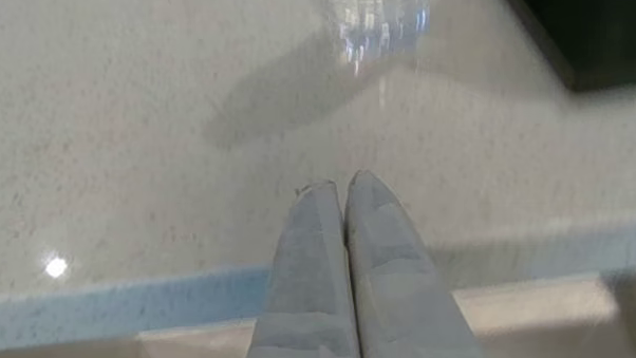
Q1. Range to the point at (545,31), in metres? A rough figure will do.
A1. In camera coordinates, the point at (545,31) has a depth of 0.42 m.

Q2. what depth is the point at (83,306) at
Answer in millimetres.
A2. From the viewpoint of this photo, the point at (83,306) is 325 mm away.

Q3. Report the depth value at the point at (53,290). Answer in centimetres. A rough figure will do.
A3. The point at (53,290) is at a depth of 32 cm.

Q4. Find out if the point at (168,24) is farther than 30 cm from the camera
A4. Yes.

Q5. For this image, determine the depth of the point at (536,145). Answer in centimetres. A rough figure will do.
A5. Looking through the camera, the point at (536,145) is about 37 cm away.

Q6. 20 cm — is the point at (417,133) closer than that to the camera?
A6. No.

